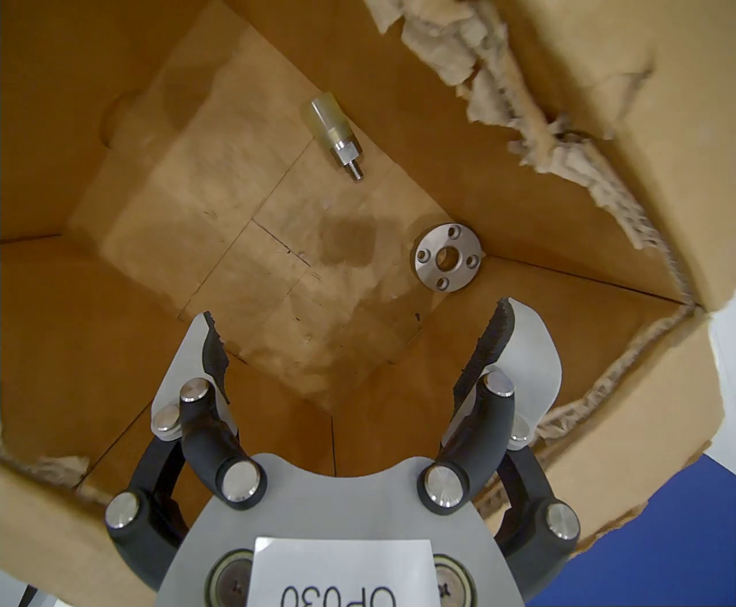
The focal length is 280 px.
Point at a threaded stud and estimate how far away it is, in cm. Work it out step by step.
Pixel: (335, 135)
Endpoints: (325, 146), (352, 129)
Size in pixels = √((352 - 325)² + (146 - 129)²) = 32 px
Real size ≈ 2.3 cm
Distance from the camera = focal length · real size / size in pixels = 280 · 2.3 / 32 = 20.1 cm
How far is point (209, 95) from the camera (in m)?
0.20
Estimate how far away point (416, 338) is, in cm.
26.1
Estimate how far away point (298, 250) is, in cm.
23.8
